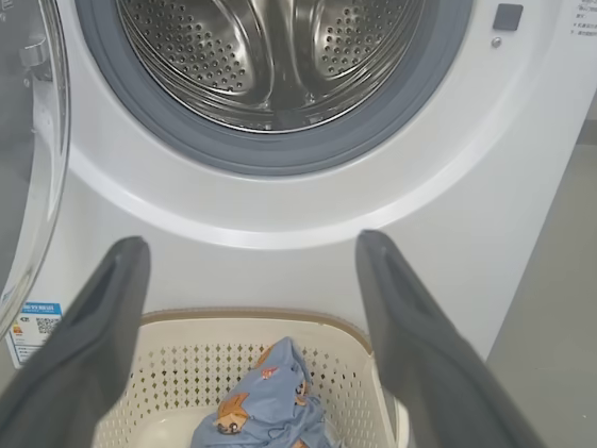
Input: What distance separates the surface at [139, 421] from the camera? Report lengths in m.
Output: roughly 0.580 m
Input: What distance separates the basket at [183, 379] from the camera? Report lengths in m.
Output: roughly 0.594 m
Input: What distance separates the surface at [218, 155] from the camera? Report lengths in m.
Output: roughly 0.484 m
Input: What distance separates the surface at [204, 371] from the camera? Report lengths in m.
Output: roughly 0.594 m
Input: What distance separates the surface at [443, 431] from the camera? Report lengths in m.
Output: roughly 0.073 m
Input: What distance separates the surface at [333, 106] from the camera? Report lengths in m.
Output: roughly 0.482 m
